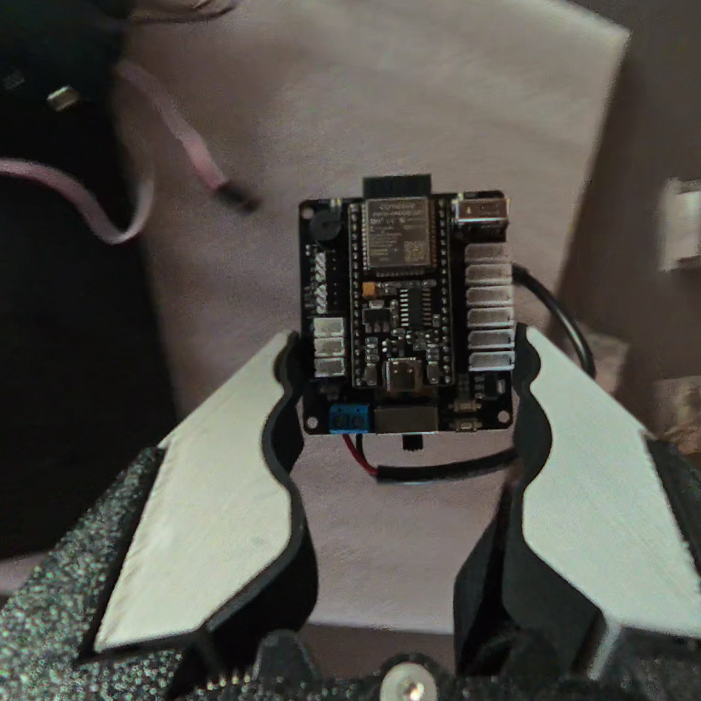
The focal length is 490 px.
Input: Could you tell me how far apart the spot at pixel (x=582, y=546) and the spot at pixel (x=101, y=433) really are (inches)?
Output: Roughly 7.0 in.
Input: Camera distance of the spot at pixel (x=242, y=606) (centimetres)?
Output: Roughly 6.5 cm.
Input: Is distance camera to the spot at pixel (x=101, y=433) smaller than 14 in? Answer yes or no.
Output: Yes.
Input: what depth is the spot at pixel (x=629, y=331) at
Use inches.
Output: Roughly 8.7 in.
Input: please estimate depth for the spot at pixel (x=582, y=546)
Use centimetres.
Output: Roughly 6.6 cm.
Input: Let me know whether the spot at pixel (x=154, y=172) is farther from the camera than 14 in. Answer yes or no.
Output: No.
